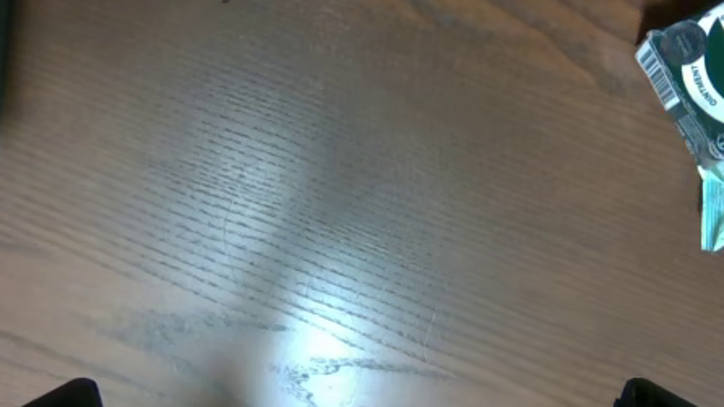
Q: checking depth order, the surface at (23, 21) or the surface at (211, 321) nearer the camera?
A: The surface at (23, 21)
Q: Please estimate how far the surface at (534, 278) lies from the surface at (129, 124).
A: 23.0 centimeters
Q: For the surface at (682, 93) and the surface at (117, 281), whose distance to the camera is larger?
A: The surface at (117, 281)
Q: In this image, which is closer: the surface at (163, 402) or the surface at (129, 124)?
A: The surface at (129, 124)
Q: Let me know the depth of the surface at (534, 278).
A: 29.2 centimeters
